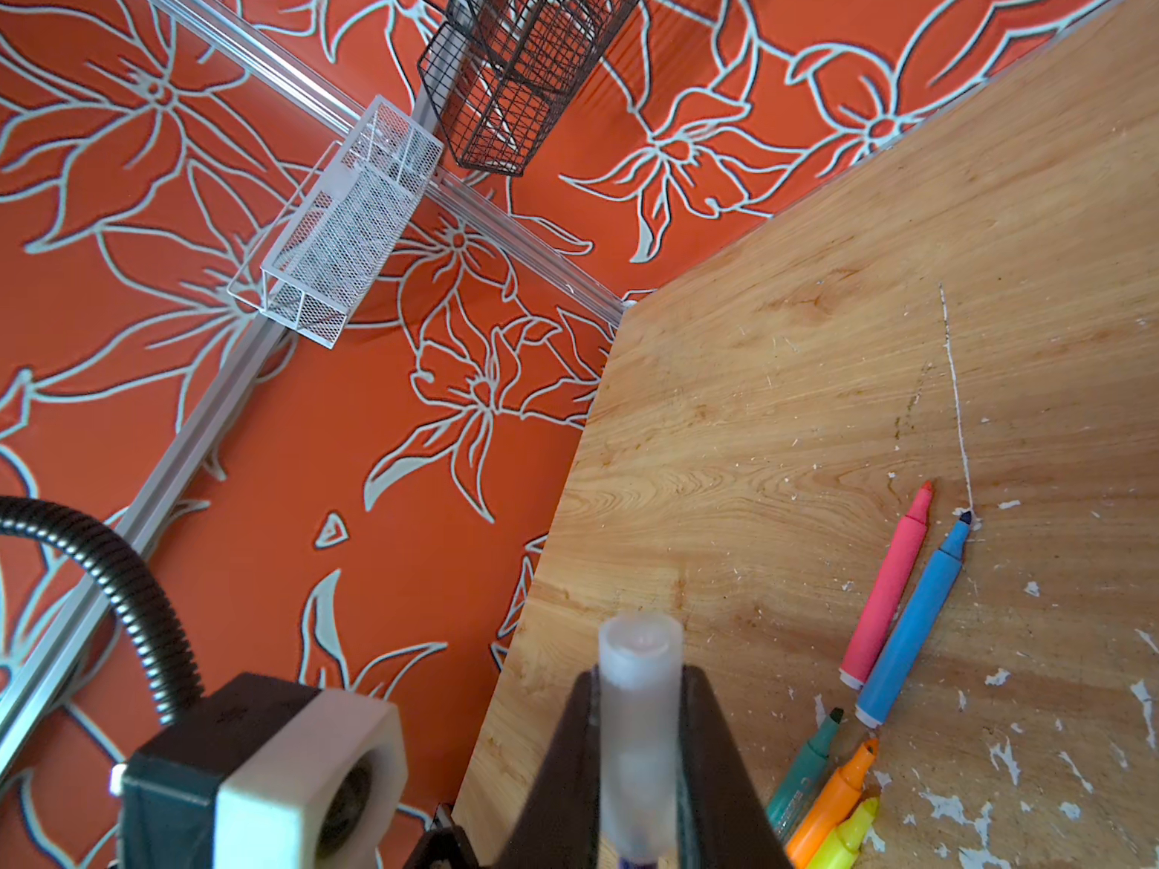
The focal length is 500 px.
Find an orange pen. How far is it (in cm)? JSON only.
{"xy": [843, 789], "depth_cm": 26.6}
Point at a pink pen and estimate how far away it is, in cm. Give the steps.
Pixel: (877, 613)
Edge pixels: (849, 685), (931, 484)
Size in pixels = sqrt((931 - 849)^2 + (685 - 484)^2) = 217 px
Real size ≈ 12.2 cm
Depth = focal length * real size / size in pixels = 500 * 12.2 / 217 = 28.1 cm
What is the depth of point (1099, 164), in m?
0.317
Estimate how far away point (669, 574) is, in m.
0.474
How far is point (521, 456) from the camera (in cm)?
78.1
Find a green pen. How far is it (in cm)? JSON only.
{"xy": [793, 796], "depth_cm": 28.6}
